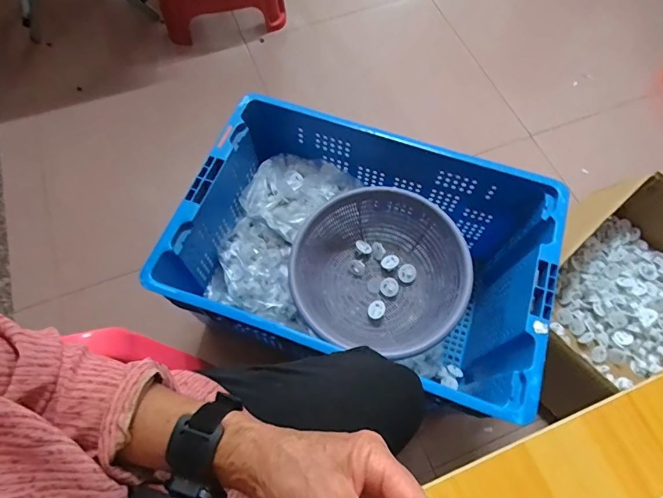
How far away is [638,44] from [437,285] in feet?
3.510

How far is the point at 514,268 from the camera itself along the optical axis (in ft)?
2.527

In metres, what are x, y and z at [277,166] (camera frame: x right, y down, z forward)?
(-0.101, -0.156, 0.822)

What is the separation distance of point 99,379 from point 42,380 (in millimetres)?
37

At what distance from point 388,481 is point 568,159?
1.076m

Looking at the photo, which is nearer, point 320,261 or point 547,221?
point 547,221

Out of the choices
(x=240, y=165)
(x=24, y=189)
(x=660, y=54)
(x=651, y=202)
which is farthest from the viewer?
(x=660, y=54)

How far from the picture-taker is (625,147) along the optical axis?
1130 millimetres

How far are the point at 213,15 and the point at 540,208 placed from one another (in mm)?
1001

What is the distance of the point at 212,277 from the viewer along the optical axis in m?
0.820

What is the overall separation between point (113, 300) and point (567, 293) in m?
1.016

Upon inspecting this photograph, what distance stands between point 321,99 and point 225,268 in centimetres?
81.7

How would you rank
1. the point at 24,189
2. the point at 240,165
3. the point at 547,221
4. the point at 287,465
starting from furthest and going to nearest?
the point at 24,189, the point at 240,165, the point at 547,221, the point at 287,465

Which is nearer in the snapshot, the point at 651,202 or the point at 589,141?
the point at 651,202

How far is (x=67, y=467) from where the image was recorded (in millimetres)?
290

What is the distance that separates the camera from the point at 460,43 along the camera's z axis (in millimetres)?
1273

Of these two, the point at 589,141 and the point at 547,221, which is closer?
the point at 547,221

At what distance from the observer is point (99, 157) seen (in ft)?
4.523

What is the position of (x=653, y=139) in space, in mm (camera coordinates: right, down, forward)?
(848, -287, 1142)

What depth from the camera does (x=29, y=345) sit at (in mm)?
315

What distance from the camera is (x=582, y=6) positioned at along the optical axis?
4.404ft

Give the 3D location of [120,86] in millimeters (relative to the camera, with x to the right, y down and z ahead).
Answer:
(-603, -464, 1241)

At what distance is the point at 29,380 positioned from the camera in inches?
12.03
